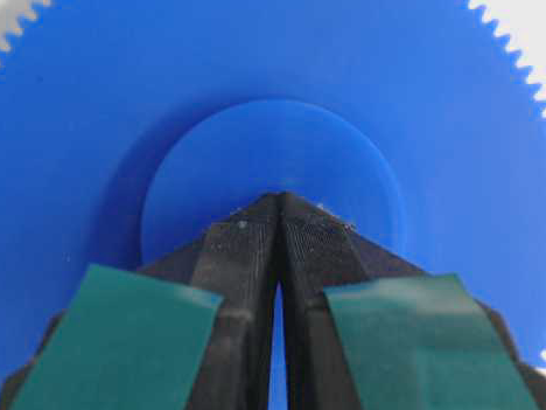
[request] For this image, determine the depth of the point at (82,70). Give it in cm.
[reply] 15.6 cm
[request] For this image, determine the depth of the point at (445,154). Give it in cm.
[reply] 16.2 cm
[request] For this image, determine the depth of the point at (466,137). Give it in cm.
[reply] 16.2 cm
